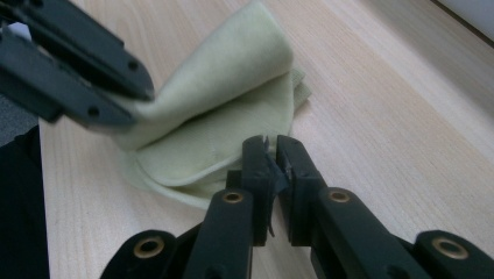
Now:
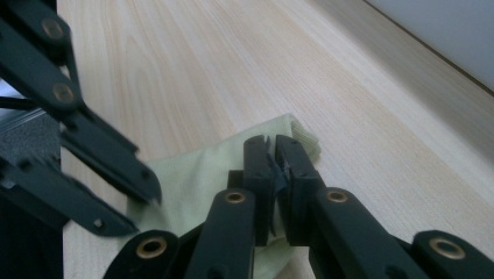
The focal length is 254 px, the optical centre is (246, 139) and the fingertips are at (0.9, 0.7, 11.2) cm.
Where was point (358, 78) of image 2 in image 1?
[350, 26]
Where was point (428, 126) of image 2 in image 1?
[418, 72]
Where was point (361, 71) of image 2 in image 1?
[354, 19]
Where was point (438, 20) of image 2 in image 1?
out of view
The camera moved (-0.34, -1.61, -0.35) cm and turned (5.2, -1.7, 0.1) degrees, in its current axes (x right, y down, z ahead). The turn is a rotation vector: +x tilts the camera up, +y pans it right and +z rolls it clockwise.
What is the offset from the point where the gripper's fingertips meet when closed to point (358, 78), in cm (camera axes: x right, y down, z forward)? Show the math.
Same point in image 1: (350, 26)
Lens distortion: small
Corrected for the turn = (350, 26) rotated by (-5.2, 1.7, -0.1) degrees = (355, 51)
Shift in y = 51 − 78 = -27 px
Pixels from centre = 51 − 139 = -88 px
Depth = (focal length × move down − pixels from centre × move ahead) / shift = (254 × (-1.61) − (-88) × (-0.35)) / (-27) = (-408.94 − 30.8) / (-27) = -439.74 / (-27) = 16.3 cm
Right of the camera = (x − centre x) × depth / focal length = (358 − 246) × 16.3 / 254 = 7.2 cm
Down from the camera = (y − centre y) × depth / focal length = (78 − 139) × 16.3 / 254 = -3.9 cm
Offset = (right, down, depth) − fingertips = (7.2, -3.9, 16.3) − (0.9, 0.7, 11.2) = (6.3, -4.6, 5.1) cm
Is that point where the fingertips would close? no
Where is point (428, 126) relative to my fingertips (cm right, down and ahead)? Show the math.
Same point in image 1: (418, 72)
Lens distortion: small
Corrected for the turn = (418, 72) rotated by (-5.2, 1.7, -0.1) degrees = (426, 95)
Shift in y = 95 − 126 = -31 px
Pixels from centre = 95 − 139 = -44 px
Depth = (focal length × move down − pixels from centre × move ahead) / shift = (254 × (-1.61) − (-44) × (-0.35)) / (-31) = (-408.94 − 15.4) / (-31) = -424.34 / (-31) = 13.7 cm
Right of the camera = (x − centre x) × depth / focal length = (428 − 246) × 13.7 / 254 = 9.8 cm
Down from the camera = (y − centre y) × depth / focal length = (126 − 139) × 13.7 / 254 = -0.7 cm
Offset = (right, down, depth) − fingertips = (9.8, -0.7, 13.7) − (0.9, 0.7, 11.2) = (8.9, -1.4, 2.5) cm
Is that point where the fingertips would close? no
